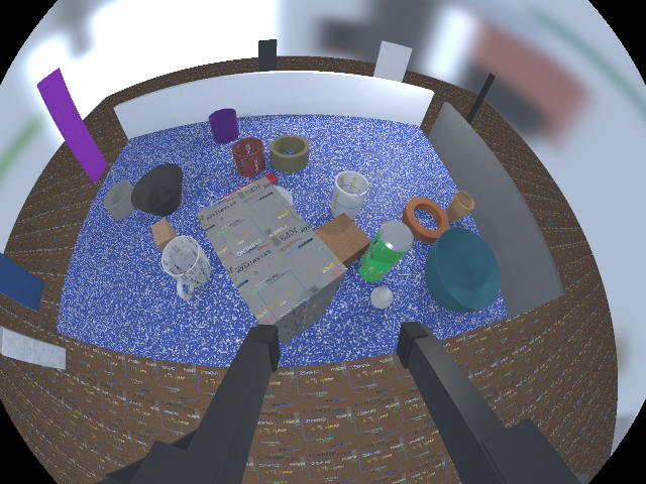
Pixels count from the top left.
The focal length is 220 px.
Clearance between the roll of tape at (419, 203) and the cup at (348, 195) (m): 0.108
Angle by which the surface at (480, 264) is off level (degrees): 75
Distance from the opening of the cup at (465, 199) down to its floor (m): 0.065
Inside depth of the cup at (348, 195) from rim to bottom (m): 0.087
